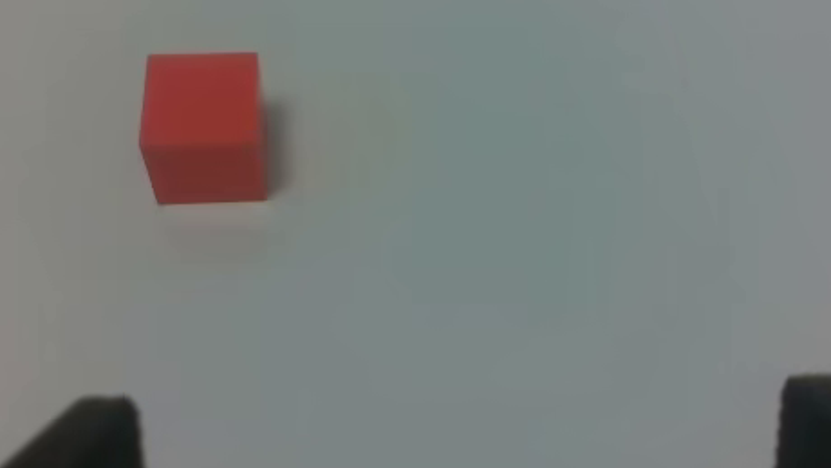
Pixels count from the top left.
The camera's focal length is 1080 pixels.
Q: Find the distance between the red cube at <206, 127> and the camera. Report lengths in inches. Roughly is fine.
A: 15 in
